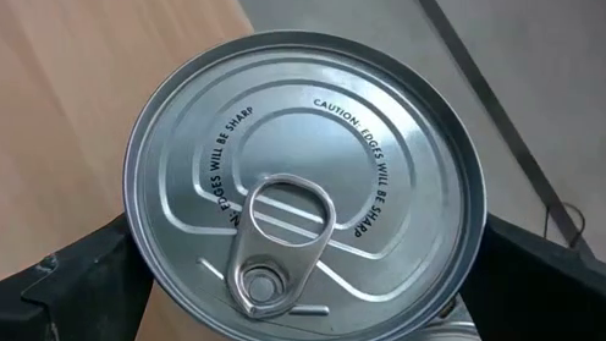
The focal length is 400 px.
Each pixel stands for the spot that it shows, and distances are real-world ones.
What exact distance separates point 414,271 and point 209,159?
5.3cm

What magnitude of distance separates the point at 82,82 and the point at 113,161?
0.119 ft

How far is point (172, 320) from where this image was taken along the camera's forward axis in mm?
146

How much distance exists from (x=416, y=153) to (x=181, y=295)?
6.3 centimetres

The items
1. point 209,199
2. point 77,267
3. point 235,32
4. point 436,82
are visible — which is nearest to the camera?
point 77,267

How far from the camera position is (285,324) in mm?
82

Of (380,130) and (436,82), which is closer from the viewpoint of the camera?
(380,130)

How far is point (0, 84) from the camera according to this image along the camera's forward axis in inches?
5.70

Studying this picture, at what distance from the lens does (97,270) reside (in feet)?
0.23

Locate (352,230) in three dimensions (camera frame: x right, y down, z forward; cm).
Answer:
(1.1, 1.3, 9.0)

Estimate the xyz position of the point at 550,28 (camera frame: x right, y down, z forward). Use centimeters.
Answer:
(100.4, -57.8, 166.6)

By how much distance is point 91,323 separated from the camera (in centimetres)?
6.8

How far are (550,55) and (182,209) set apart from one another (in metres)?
1.91

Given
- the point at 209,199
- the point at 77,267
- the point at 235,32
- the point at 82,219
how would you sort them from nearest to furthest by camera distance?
the point at 77,267 < the point at 209,199 < the point at 82,219 < the point at 235,32

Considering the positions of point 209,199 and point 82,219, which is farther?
point 82,219

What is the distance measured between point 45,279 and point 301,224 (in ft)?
0.17

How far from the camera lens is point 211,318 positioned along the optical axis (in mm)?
81

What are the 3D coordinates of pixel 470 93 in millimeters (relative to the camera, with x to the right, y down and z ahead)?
(612, -283, 1490)

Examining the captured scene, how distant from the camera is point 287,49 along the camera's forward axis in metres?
0.11

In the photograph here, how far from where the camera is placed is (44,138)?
0.15 meters

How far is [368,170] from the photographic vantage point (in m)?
0.10

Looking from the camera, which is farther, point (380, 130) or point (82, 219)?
point (82, 219)

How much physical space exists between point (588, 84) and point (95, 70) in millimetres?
1965
